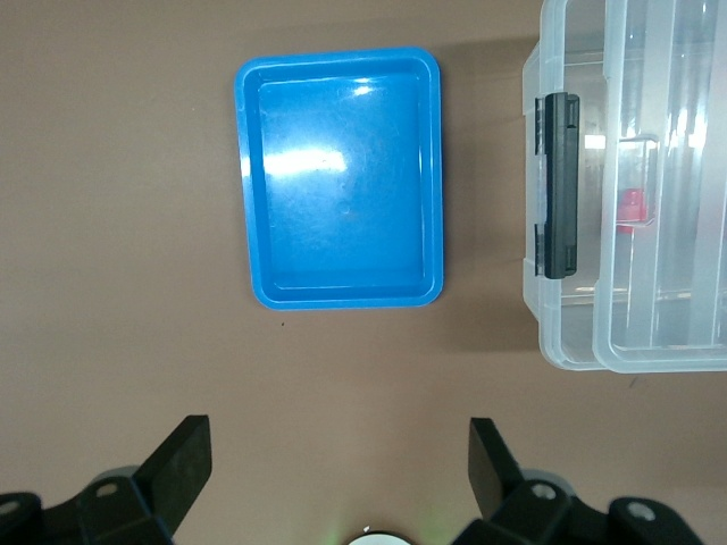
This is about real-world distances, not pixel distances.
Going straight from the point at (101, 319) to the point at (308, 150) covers 406 mm.
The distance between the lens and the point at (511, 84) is 569 mm.
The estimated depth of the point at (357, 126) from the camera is 589 mm.
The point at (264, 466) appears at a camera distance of 697 mm.
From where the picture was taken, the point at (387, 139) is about 590 mm away.
